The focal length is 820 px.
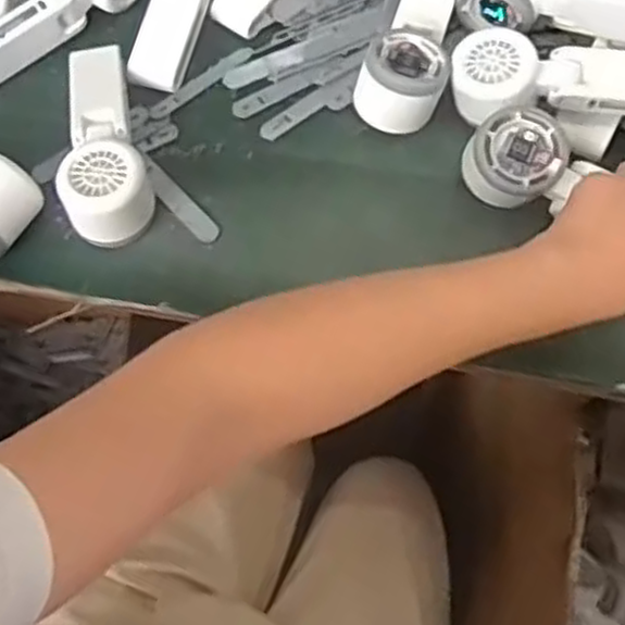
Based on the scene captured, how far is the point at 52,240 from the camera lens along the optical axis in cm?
55.3

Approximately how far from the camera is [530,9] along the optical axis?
1.914 feet

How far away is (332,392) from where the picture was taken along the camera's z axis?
0.419m

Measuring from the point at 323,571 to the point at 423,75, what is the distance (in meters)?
0.409

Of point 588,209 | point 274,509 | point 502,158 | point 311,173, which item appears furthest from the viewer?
point 274,509

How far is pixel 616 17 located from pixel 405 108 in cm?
15.6

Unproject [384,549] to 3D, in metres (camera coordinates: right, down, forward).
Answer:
(0.056, 0.187, 0.726)

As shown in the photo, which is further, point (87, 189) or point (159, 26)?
point (159, 26)

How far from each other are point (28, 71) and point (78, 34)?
50mm

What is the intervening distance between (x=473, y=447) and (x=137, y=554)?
1.181ft

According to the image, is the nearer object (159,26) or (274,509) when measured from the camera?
(159,26)

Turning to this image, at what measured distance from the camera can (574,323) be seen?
1.492ft

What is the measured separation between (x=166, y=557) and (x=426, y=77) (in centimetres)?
39.3

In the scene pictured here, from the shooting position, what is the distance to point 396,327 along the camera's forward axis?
1.408 feet

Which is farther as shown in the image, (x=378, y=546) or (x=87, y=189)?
(x=378, y=546)

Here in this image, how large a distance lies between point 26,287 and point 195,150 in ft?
0.502

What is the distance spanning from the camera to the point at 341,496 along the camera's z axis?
0.759 metres

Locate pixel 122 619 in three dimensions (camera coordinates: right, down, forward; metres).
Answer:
(-0.133, 0.206, 0.606)

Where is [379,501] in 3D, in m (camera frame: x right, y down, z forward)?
(0.055, 0.156, 0.755)

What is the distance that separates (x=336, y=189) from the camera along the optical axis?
1.883ft

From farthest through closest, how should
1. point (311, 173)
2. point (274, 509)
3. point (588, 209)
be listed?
1. point (274, 509)
2. point (311, 173)
3. point (588, 209)

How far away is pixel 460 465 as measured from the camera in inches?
33.89

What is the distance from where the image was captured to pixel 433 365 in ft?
1.446
